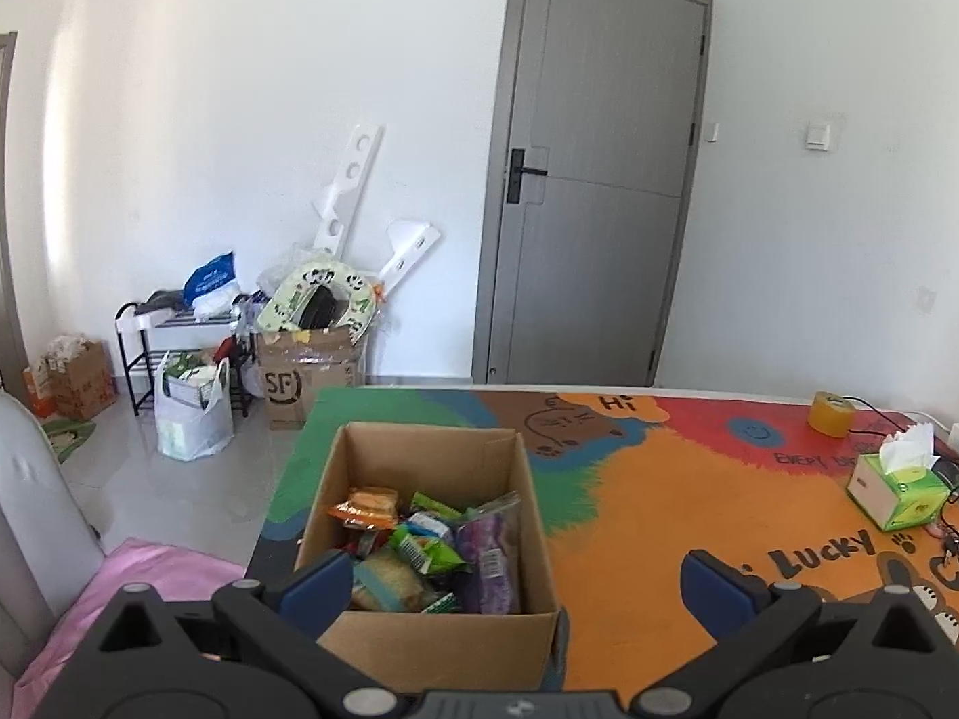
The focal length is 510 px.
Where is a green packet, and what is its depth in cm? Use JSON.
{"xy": [431, 557], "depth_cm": 34.2}
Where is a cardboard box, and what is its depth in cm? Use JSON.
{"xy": [303, 361], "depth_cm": 171.8}
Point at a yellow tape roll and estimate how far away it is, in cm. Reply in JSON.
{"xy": [829, 414], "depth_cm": 71.8}
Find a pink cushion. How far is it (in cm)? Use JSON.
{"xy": [183, 575], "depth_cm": 65.4}
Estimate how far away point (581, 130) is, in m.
1.747
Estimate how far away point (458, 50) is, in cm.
151.0
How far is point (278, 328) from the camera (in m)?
1.629
